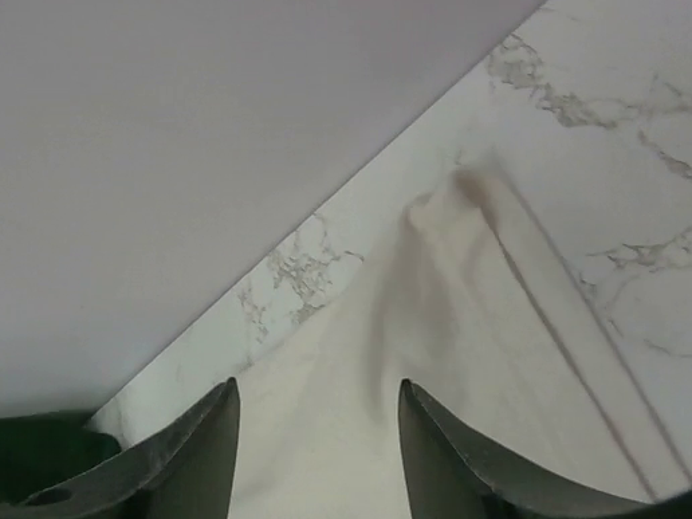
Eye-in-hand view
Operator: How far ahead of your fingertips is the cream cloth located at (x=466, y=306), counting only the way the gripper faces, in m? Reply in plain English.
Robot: Projected onto the approach axis, the distance from the fingertips to the cream cloth located at (x=466, y=306) comes to 0.078 m.
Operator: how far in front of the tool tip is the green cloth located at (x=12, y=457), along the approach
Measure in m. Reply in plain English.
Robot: The forward offset of the green cloth located at (x=12, y=457) from the gripper's fingertips along the gripper's axis is 0.127 m.
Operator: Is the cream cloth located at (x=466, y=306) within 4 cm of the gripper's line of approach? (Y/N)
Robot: N
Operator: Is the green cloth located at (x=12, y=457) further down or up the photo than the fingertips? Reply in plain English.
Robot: The green cloth located at (x=12, y=457) is further down in the photo.
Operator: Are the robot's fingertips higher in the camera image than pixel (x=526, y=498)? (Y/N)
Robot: Y.
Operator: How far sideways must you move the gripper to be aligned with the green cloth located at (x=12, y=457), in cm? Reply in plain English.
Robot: The side offset from the fingertips to the green cloth located at (x=12, y=457) works out to 27.3 cm to the left.
